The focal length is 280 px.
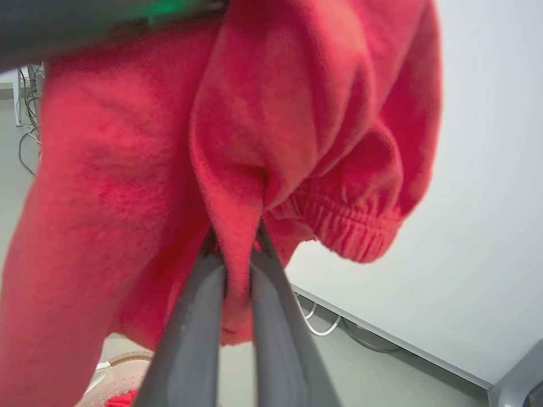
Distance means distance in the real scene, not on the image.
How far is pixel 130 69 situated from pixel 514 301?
65.8 cm

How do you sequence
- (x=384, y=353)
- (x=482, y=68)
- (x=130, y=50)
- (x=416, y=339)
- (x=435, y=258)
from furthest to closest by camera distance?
(x=384, y=353)
(x=416, y=339)
(x=435, y=258)
(x=482, y=68)
(x=130, y=50)

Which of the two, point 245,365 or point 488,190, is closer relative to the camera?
point 488,190

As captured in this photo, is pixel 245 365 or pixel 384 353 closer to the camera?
pixel 245 365

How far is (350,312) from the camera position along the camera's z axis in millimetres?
665

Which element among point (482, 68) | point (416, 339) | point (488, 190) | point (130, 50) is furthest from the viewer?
point (416, 339)

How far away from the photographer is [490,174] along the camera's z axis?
1.480ft

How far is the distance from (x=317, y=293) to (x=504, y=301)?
346 millimetres

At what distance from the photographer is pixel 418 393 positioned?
2.017ft

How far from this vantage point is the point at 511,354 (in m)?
0.54

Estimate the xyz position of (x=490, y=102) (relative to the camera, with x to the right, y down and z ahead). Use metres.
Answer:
(0.314, -0.145, 0.419)

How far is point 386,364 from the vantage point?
0.66m

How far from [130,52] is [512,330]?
70.4cm

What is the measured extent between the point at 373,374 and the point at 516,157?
50.8 centimetres

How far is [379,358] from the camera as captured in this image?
2.207 ft

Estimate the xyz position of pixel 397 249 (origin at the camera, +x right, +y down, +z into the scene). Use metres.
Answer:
(0.241, 0.087, 0.559)

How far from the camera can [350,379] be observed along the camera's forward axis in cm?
61.1

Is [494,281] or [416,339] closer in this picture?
[494,281]

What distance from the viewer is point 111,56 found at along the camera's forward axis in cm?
6.8

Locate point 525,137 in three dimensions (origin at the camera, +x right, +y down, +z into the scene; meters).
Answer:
(0.360, -0.094, 0.415)

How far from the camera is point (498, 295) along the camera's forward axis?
1.676ft

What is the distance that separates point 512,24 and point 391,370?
67.7 cm

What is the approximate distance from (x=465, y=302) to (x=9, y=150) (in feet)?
5.16
